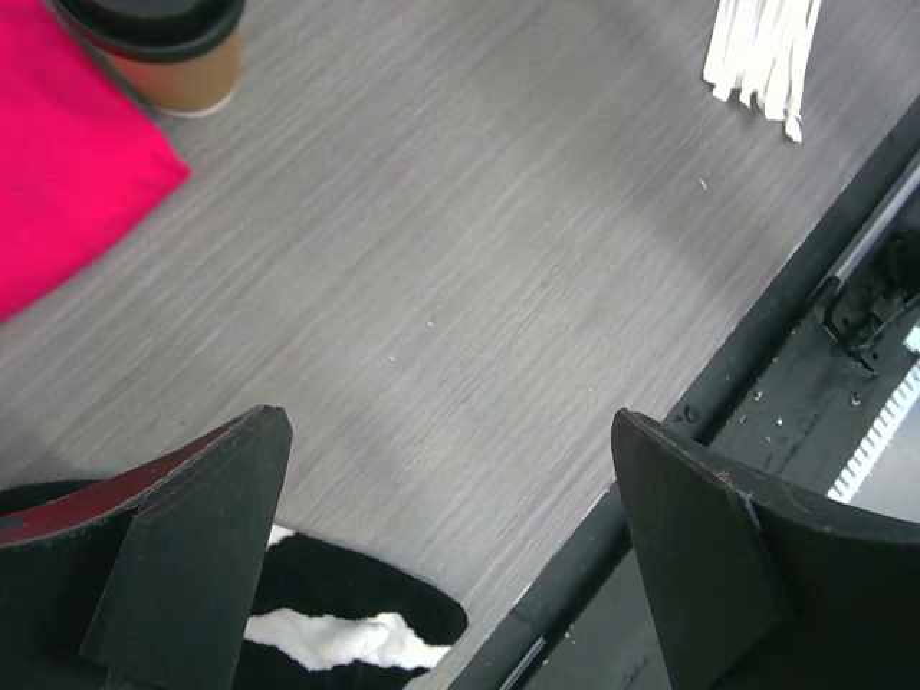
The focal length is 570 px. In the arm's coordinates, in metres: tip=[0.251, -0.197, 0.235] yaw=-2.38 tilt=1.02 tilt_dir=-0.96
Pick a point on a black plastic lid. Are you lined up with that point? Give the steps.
Black plastic lid: at (135, 29)
Where the gripper would land if lowered vertically: (369, 419)
Error right in the image ~ -0.119 m
Error up in the image ~ 0.176 m
Image right, in the arm's axes = (cos(yaw), sin(yaw)) = (cos(-2.38), sin(-2.38)) = (-0.724, -0.690)
Image up, in the arm's axes = (-sin(yaw), cos(yaw)) = (0.690, -0.724)
Move = error right * image right + error up * image up = -0.119 * (-0.724, -0.690) + 0.176 * (0.690, -0.724) = (0.208, -0.045) m
Goal = tip + move = (0.251, -0.197) + (0.208, -0.045) = (0.459, -0.242) m
Length of the move = sqrt(0.208**2 + (-0.045)**2) = 0.213 m
Lined up (within 0.02 m)? 0.213 >= 0.02, so no
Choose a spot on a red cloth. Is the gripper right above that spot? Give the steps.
Red cloth: at (88, 166)
Where the gripper would land if lowered vertically: (369, 419)
Error right in the image ~ -0.162 m
Error up in the image ~ 0.139 m
Image right, in the arm's axes = (cos(yaw), sin(yaw)) = (cos(-2.38), sin(-2.38)) = (-0.724, -0.690)
Image up, in the arm's axes = (-sin(yaw), cos(yaw)) = (0.690, -0.724)
Move = error right * image right + error up * image up = -0.162 * (-0.724, -0.690) + 0.139 * (0.690, -0.724) = (0.213, 0.011) m
Goal = tip + move = (0.251, -0.197) + (0.213, 0.011) = (0.464, -0.186) m
Length of the move = sqrt(0.213**2 + 0.011**2) = 0.213 m
Lined up (within 0.02 m)? 0.213 >= 0.02, so no
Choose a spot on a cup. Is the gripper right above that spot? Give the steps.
Cup: at (174, 49)
Where the gripper would land if lowered vertically: (369, 419)
Error right in the image ~ -0.105 m
Error up in the image ~ 0.173 m
Image right, in the arm's axes = (cos(yaw), sin(yaw)) = (cos(-2.38), sin(-2.38)) = (-0.724, -0.690)
Image up, in the arm's axes = (-sin(yaw), cos(yaw)) = (0.690, -0.724)
Move = error right * image right + error up * image up = -0.105 * (-0.724, -0.690) + 0.173 * (0.690, -0.724) = (0.195, -0.053) m
Goal = tip + move = (0.251, -0.197) + (0.195, -0.053) = (0.446, -0.250) m
Length of the move = sqrt(0.195**2 + (-0.053)**2) = 0.202 m
Lined up (within 0.02 m)? 0.202 >= 0.02, so no
